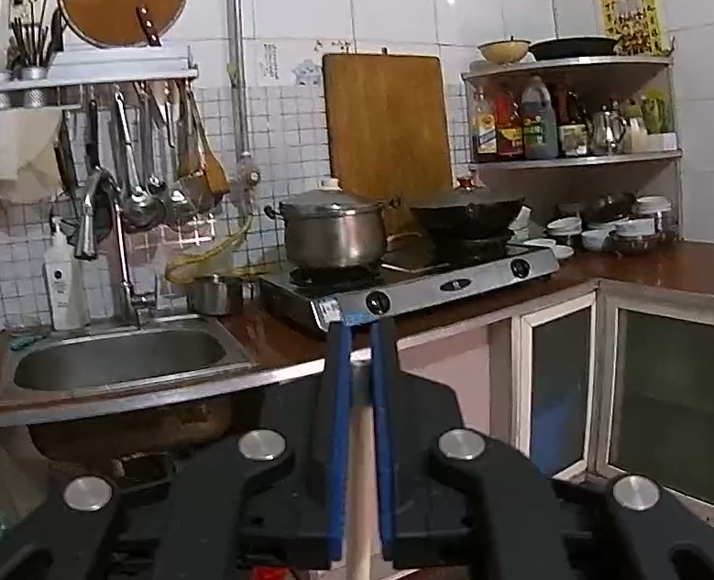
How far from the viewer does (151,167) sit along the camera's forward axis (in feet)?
4.392

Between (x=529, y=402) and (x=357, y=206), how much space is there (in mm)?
665

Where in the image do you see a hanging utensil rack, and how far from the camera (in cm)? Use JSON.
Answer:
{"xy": [136, 146], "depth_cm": 130.0}

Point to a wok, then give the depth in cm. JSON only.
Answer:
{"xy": [466, 219], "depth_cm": 140.9}

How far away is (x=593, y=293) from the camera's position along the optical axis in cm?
144.7

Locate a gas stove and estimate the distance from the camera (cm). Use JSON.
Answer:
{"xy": [420, 279], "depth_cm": 127.6}

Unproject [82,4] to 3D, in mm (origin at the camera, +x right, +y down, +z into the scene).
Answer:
(-732, -718, 1212)

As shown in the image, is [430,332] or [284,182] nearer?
[430,332]

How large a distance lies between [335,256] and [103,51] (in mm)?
802

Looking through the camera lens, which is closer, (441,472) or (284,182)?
(441,472)

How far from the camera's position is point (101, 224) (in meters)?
1.252

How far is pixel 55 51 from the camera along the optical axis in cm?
119.9

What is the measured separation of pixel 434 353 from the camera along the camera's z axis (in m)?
1.292

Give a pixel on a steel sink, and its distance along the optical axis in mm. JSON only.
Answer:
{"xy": [122, 356], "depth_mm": 1129}

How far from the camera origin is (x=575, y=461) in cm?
155.3

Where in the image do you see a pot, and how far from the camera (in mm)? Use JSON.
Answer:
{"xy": [337, 228], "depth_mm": 1260}

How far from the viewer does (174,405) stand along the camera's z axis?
1.037 m

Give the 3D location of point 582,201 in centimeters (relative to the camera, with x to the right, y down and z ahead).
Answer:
(88.6, -32.5, 207.6)

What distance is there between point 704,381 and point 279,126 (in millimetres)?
1347

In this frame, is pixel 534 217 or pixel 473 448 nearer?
pixel 473 448

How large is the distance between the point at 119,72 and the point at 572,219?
157.2 centimetres

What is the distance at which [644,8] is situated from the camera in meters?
1.639
